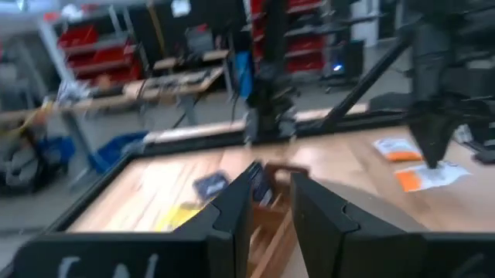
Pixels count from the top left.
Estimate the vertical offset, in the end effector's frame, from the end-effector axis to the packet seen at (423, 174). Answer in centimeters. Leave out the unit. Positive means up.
-13.0
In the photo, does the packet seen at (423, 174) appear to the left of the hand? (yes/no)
no
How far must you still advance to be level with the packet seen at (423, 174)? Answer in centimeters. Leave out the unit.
26.1
